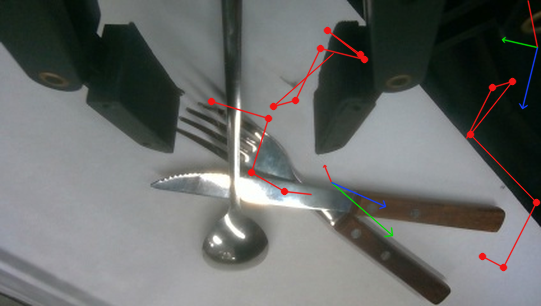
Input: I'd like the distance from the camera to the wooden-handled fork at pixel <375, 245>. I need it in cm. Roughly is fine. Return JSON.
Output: {"result_cm": 16}
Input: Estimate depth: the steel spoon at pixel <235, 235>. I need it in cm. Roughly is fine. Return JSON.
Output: {"result_cm": 15}
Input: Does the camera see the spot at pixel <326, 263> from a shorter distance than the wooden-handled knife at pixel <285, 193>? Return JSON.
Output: {"result": false}
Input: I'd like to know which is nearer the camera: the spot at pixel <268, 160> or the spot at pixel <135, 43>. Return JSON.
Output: {"result": "spot at pixel <135, 43>"}
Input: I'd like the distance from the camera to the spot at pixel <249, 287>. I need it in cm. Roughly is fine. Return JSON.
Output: {"result_cm": 18}
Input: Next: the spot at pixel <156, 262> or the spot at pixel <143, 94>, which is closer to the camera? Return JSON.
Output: {"result": "spot at pixel <143, 94>"}
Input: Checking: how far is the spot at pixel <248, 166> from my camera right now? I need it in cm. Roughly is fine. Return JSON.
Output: {"result_cm": 15}
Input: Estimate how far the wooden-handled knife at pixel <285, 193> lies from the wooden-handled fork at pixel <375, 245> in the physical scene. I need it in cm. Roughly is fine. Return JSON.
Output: {"result_cm": 7}
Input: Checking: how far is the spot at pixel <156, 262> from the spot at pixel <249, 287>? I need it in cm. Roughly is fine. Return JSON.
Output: {"result_cm": 6}
